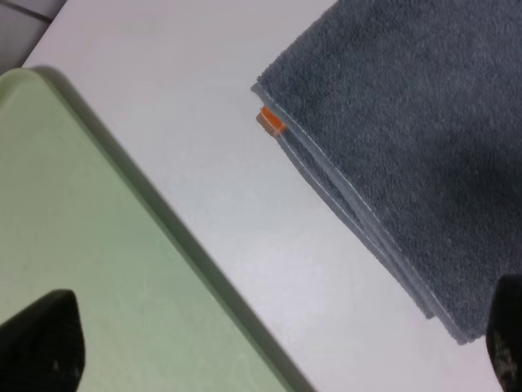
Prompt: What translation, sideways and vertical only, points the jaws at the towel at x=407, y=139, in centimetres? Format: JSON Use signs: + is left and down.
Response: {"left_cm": -7.2, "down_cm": -0.3}

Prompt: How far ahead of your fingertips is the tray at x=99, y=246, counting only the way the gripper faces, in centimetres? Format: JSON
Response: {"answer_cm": 20.4}

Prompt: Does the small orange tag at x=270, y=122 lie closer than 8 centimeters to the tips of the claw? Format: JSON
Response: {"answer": false}

